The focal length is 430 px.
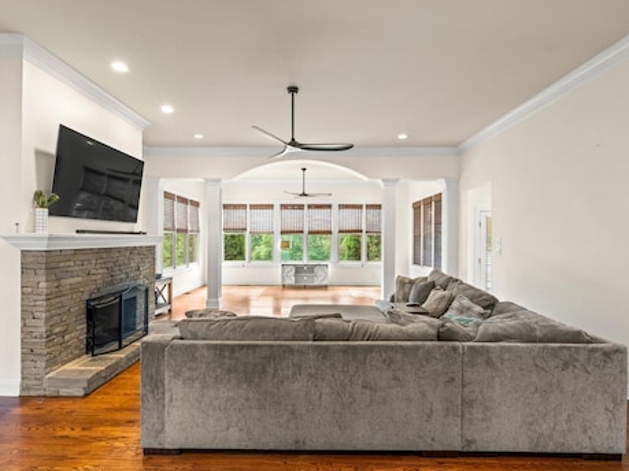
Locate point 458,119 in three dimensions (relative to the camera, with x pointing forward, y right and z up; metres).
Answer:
(6.00, 1.97, 1.58)

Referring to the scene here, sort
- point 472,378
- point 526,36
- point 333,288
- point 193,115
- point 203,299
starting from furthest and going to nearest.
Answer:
point 333,288 > point 203,299 > point 193,115 > point 526,36 > point 472,378

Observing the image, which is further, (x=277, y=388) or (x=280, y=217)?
(x=280, y=217)

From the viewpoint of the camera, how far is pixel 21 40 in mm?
3508

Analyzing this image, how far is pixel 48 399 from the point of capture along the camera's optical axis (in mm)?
3541

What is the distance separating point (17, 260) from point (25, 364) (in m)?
0.89

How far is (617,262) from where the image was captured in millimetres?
3736

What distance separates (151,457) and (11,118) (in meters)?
2.96

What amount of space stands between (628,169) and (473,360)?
91.7 inches

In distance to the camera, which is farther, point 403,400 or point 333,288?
point 333,288

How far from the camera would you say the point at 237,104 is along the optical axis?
17.1ft

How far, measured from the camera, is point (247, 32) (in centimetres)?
341

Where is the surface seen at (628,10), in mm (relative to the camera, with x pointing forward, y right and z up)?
(3150, 2227, 1601)

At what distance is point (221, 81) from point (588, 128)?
11.9 ft

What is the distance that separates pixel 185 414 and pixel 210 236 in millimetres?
5666

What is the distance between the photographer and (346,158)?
7827mm

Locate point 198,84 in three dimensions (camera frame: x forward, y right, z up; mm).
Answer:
(4561, -1236, 1599)

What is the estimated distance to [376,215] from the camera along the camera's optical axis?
12.1m

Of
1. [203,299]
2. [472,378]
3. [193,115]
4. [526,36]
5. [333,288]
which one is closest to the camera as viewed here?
[472,378]

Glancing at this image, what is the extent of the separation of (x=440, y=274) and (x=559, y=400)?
326 centimetres

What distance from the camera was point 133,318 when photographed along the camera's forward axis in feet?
17.2

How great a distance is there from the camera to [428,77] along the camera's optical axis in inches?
174

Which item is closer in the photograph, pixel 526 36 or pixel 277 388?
pixel 277 388
